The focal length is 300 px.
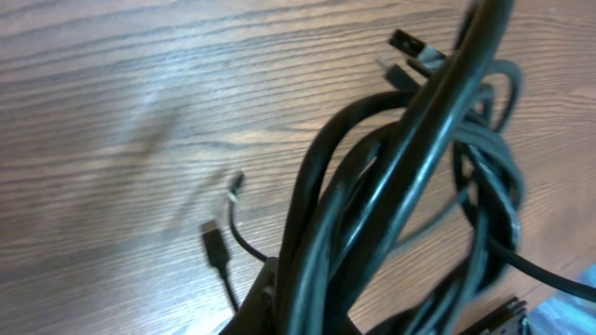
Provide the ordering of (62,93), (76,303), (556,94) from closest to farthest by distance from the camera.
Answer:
1. (62,93)
2. (76,303)
3. (556,94)

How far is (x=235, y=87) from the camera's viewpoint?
0.852ft

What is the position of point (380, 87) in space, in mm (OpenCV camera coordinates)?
(91, -90, 337)

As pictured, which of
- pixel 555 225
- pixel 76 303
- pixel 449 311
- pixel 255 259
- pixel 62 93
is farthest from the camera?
pixel 555 225

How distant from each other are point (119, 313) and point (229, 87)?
8.04 inches

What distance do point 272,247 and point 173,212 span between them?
0.10m

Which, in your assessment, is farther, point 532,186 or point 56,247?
point 532,186

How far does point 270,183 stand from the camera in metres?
0.29

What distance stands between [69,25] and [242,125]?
0.14 meters

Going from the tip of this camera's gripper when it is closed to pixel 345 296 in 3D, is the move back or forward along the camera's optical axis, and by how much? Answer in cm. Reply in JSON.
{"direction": "back", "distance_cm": 2.9}

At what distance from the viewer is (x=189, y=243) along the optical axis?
10.22 inches

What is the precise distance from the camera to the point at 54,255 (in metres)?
0.21

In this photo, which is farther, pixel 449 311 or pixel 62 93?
pixel 62 93

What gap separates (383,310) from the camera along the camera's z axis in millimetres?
390

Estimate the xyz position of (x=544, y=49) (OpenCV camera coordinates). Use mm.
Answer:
(403, -194, 492)

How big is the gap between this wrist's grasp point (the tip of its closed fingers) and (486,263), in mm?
74

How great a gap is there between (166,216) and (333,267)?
21.6cm

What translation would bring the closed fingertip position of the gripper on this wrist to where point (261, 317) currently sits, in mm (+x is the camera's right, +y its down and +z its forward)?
(-7, -4, -35)

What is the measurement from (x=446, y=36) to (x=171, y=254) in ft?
1.30

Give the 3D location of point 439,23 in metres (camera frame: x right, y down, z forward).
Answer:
(0.172, -0.177, 0.368)

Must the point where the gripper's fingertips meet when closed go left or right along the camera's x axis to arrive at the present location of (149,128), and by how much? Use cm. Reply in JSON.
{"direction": "left", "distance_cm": 11.4}

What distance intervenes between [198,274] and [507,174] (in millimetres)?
247

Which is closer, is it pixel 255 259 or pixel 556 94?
pixel 255 259

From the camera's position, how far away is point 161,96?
0.767 feet

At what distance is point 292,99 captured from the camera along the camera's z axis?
0.29 metres

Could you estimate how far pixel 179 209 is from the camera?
0.25m

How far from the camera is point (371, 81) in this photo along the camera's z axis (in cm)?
32.9
